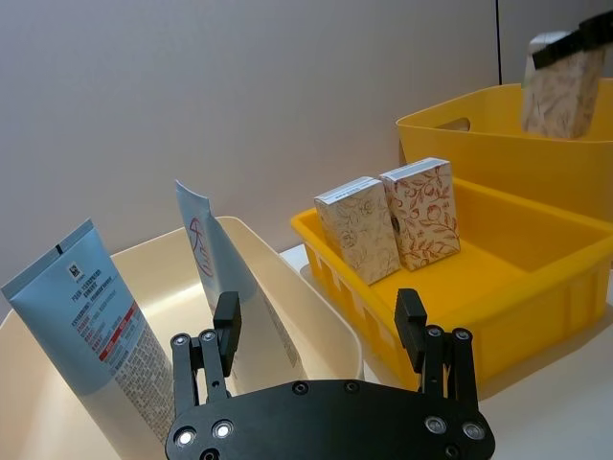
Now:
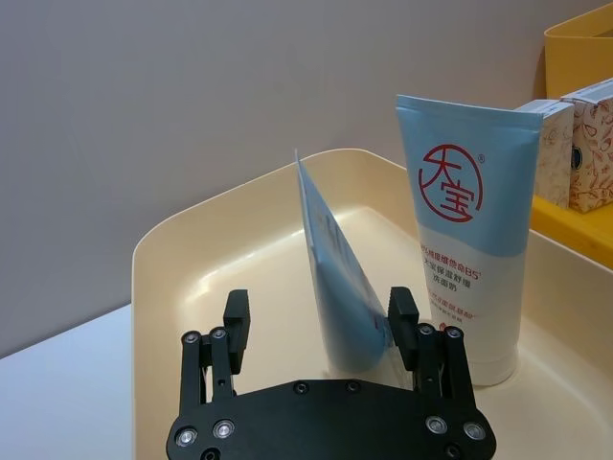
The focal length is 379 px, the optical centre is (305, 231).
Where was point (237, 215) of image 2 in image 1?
[124, 275]
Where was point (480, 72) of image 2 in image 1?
[348, 151]
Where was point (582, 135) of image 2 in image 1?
[395, 206]
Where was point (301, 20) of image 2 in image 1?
[176, 113]
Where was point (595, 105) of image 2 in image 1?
[395, 182]
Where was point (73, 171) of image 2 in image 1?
out of view
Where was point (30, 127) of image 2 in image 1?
out of view
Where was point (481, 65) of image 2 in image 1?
[347, 146]
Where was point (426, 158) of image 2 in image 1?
[190, 228]
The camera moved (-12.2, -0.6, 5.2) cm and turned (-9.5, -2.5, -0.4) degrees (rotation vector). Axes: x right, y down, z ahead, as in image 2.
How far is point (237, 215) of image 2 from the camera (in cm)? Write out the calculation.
Match in image 1: (124, 275)
Lens distortion: small
Without the rotation = (124, 275) rotated by (9.5, 2.5, 0.4) degrees = (145, 211)
Shift in x = 145 - 237 = -92 px
Pixels from centre = 145 - 305 = -160 px
Depth = (focal length * move right - pixels from centre * move ahead) / shift = (379 * (-12.2) - (-160) * 5.2) / (-92) = (-4623.8 - (-832)) / (-92) = -3791.8 / (-92) = 41.2 cm
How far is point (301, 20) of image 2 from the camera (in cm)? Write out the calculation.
Match in image 1: (176, 113)
Lens distortion: small
Without the rotation = (176, 113) rotated by (9.5, 2.5, 0.4) degrees = (187, 41)
Shift in x = 187 - 301 = -114 px
Pixels from centre = 187 - 305 = -118 px
Depth = (focal length * move right - pixels from centre * move ahead) / shift = (379 * (-12.2) - (-118) * 5.2) / (-114) = (-4623.8 - (-613.6)) / (-114) = -4010.2 / (-114) = 35.2 cm
